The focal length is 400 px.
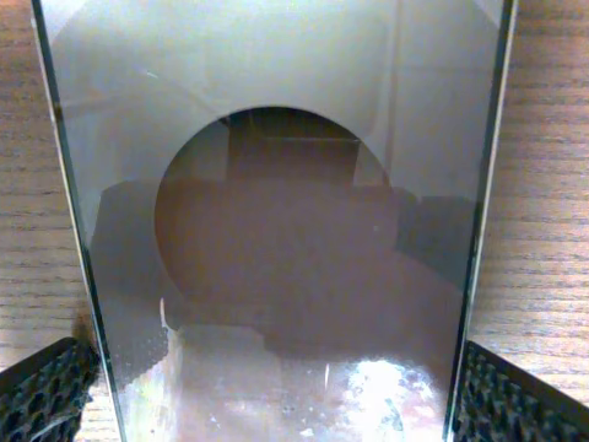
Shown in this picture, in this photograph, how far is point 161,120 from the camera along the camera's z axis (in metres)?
0.073

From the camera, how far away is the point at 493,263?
90 mm

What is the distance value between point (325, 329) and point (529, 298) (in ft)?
0.154

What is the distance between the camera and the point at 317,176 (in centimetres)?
7.9

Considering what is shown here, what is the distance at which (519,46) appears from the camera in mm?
76

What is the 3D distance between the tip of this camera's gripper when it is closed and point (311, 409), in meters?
0.016

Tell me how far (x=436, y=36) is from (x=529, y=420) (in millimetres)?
71

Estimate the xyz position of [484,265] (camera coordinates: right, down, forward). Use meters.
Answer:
(0.041, 0.010, 0.090)

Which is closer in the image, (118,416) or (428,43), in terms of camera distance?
(428,43)

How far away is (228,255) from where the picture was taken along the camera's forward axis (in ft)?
0.272

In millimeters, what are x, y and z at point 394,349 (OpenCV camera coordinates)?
(22, 29, 92)

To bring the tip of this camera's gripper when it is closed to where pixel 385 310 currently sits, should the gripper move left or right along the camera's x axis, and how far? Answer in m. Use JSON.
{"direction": "right", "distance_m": 0.027}

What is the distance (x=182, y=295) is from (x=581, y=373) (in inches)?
3.85

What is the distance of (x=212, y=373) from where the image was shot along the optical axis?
9.1 centimetres

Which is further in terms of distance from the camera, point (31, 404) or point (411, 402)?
point (411, 402)

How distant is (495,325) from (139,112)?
0.090 metres

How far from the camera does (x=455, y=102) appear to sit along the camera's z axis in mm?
76

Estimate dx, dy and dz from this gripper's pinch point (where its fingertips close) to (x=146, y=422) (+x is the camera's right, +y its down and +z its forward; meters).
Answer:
(-0.030, 0.016, 0.001)

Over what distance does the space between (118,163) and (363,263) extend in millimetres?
53

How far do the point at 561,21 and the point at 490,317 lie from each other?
6.2cm

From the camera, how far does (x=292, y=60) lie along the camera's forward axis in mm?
71

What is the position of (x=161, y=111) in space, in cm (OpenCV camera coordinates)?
(-2.5, -2.0, 7.3)

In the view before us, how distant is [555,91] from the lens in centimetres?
7.9
